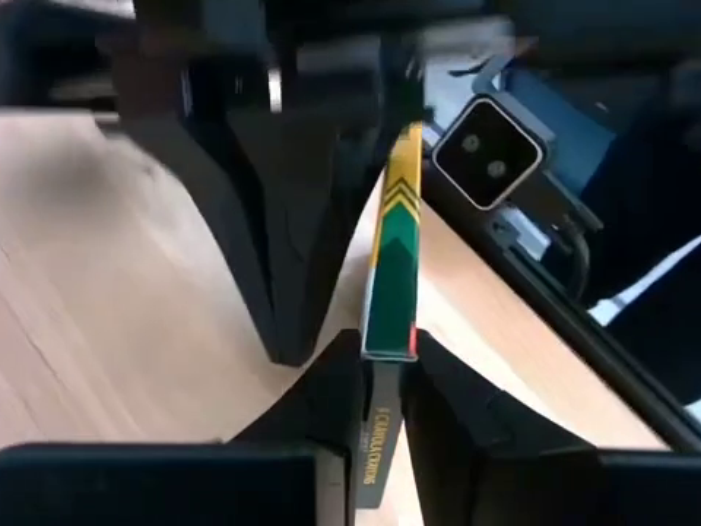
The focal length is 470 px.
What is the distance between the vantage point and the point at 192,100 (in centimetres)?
10.5

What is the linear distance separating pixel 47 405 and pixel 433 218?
188mm

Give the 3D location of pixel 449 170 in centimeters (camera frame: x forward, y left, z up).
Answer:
(25.2, -5.2, 4.9)

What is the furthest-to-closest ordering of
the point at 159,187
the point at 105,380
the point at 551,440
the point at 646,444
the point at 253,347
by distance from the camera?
the point at 646,444
the point at 159,187
the point at 253,347
the point at 105,380
the point at 551,440

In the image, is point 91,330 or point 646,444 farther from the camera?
point 646,444

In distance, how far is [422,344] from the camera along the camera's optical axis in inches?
3.78

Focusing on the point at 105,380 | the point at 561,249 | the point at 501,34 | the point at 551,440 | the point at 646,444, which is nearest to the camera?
the point at 551,440

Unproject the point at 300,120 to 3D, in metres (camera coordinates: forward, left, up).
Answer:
(0.095, 0.010, 0.029)

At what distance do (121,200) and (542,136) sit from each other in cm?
18.7

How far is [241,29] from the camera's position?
91 mm

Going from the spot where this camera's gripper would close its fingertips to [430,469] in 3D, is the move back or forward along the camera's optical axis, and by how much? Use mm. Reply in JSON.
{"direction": "back", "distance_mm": 34}

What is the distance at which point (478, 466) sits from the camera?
0.058 metres

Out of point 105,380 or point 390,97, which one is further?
point 105,380

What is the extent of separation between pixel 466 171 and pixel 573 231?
0.061 metres

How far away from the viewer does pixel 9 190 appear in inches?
6.06

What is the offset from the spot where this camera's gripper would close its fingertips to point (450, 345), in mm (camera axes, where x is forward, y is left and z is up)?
(91, -36, -15)

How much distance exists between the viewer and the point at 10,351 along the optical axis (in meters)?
0.126

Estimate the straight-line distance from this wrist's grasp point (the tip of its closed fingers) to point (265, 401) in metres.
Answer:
0.057

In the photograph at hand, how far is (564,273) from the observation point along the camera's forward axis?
0.845 ft

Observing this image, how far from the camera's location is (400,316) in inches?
3.86

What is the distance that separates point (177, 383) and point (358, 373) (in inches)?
3.24

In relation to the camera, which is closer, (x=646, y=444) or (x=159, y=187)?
(x=159, y=187)

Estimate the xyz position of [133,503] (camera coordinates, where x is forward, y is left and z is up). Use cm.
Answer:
(3.5, 1.7, -1.8)

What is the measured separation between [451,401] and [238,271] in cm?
7.3

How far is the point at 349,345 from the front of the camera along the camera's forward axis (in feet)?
0.313

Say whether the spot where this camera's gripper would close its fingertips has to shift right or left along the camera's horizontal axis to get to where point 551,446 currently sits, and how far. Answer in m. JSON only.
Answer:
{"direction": "right", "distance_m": 0.019}
